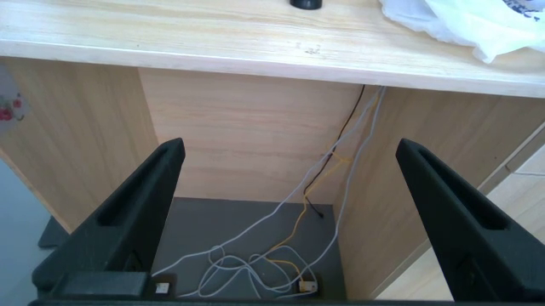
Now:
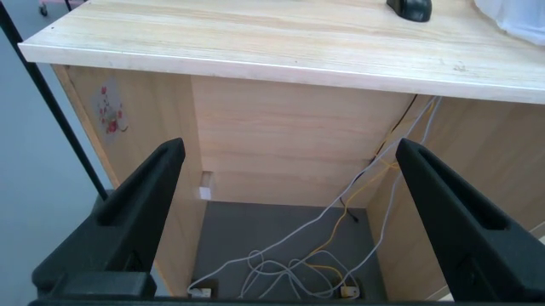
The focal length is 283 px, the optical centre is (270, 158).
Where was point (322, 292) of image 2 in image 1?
[279, 287]
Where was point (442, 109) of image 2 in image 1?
[385, 101]
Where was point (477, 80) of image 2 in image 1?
[324, 62]
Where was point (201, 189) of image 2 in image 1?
hidden
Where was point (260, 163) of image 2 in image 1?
[219, 158]
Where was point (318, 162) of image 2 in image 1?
[277, 157]
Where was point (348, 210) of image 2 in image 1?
[313, 206]
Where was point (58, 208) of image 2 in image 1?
[20, 204]
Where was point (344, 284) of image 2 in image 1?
[301, 278]
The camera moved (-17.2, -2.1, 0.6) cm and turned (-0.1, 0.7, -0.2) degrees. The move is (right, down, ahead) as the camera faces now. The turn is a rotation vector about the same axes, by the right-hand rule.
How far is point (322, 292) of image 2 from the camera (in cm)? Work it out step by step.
In image 1: (279, 287)
Lens distortion: small
Corrected for the turn = (279, 287) rotated by (0.1, -0.7, 0.2) degrees = (275, 286)
Shift in x = 275 - 322 = -47 px
Pixels from centre = 275 - 270 = 5 px
Depth = (focal length * move right - pixels from centre * move ahead) / shift = (283 * (-17.2) - 5 * 0.6) / (-47) = (-4867.6 - 3) / (-47) = -4870.6 / (-47) = 103.6 cm
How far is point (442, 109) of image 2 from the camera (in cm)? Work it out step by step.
In image 1: (385, 101)
Lens distortion: small
Corrected for the turn = (385, 101) rotated by (0.1, -0.7, 0.2) degrees = (381, 101)
Shift in x = 381 - 442 = -61 px
Pixels from centre = 381 - 270 = 111 px
Depth = (focal length * move right - pixels from centre * move ahead) / shift = (283 * (-17.2) - 111 * 0.6) / (-61) = (-4867.6 - 66.6) / (-61) = -4934.2 / (-61) = 80.9 cm
